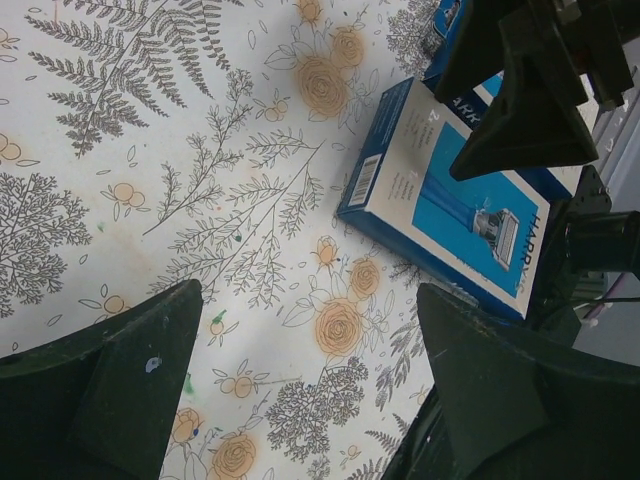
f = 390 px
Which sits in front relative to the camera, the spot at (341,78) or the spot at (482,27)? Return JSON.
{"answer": "spot at (482,27)"}
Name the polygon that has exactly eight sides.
An octagon
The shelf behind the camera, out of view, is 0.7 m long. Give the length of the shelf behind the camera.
0.7 m
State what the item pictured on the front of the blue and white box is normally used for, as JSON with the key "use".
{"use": "shaving hair"}
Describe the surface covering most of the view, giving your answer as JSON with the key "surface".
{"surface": "white cloth or covering printed with flowers, ferns and leafy sprigs"}
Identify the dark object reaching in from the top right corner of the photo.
It is a black robotic gripper or mechanical hand.
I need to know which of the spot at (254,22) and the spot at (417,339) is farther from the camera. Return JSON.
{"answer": "spot at (417,339)"}
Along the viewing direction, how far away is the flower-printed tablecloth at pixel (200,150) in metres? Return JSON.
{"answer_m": 0.234}
